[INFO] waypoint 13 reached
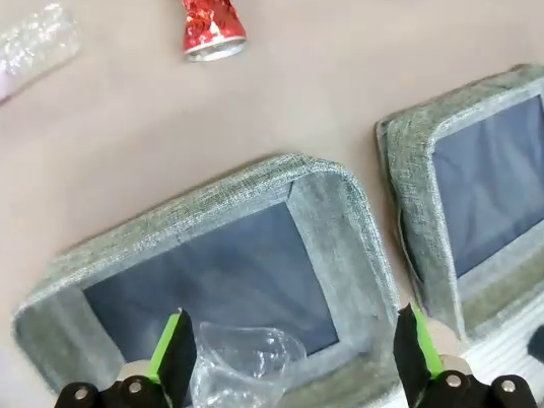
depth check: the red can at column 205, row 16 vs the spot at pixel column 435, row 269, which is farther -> the spot at pixel column 435, row 269
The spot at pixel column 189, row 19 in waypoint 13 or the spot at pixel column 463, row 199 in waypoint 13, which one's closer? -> the spot at pixel column 189, row 19 in waypoint 13
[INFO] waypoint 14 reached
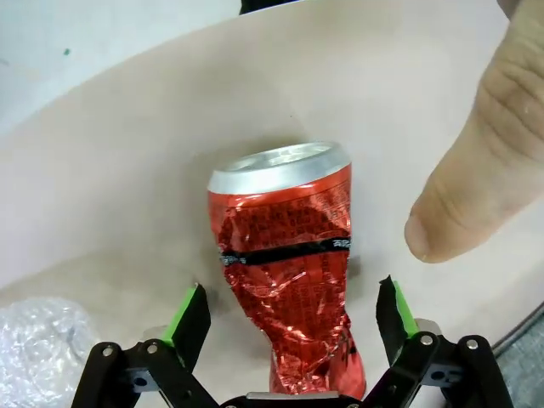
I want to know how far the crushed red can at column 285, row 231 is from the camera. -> about 10.0 centimetres
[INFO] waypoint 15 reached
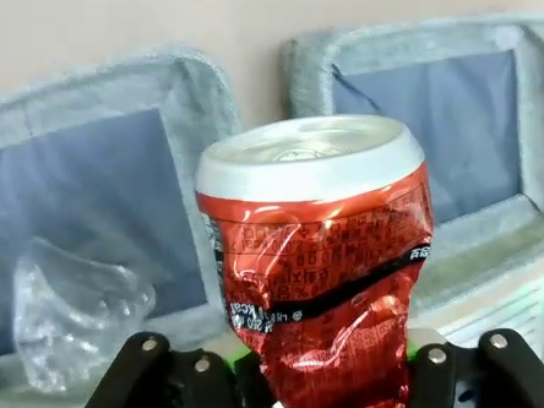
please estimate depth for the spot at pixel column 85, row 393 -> about 29.8 centimetres
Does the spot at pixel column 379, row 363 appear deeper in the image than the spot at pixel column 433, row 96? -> no
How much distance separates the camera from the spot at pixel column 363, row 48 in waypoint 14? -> about 12.5 centimetres
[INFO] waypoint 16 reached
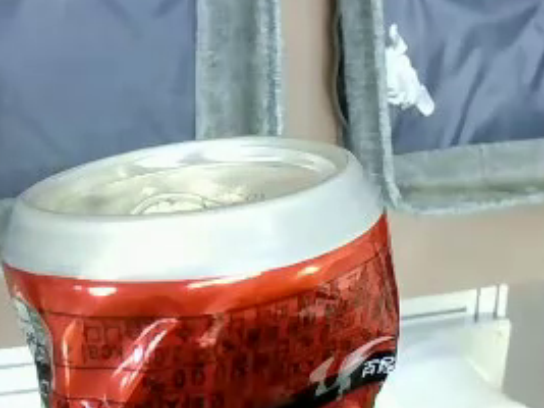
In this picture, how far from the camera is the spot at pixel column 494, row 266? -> about 69.2 centimetres
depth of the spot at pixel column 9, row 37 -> about 49.1 centimetres
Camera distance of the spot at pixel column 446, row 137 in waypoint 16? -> about 63.4 centimetres
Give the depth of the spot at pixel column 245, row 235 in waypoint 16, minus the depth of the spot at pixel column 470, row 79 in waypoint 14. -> -3.8 centimetres
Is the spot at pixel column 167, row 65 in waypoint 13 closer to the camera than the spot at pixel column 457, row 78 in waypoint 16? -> yes
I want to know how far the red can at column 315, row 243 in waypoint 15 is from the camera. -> about 9.6 centimetres
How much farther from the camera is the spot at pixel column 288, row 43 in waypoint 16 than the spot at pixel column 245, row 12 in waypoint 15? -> 25.4 centimetres
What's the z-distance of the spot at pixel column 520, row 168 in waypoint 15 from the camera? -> about 41.6 centimetres
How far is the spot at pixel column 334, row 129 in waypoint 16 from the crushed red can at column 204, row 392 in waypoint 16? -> about 51.3 centimetres
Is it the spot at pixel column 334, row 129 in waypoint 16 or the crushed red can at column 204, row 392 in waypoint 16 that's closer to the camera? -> the crushed red can at column 204, row 392 in waypoint 16
